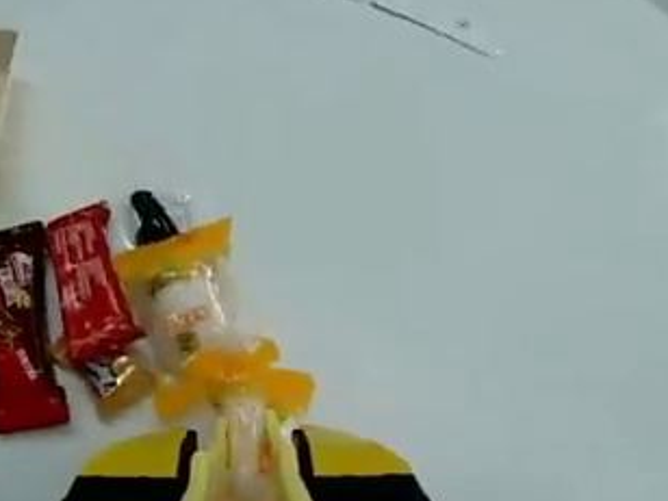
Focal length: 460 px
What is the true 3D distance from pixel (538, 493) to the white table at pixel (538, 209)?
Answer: The distance is about 164 millimeters.
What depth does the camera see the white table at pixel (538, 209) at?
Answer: The depth is 265 millimeters.
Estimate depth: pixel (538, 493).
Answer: It's 176 millimeters away.
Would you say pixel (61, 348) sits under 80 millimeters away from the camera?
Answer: no
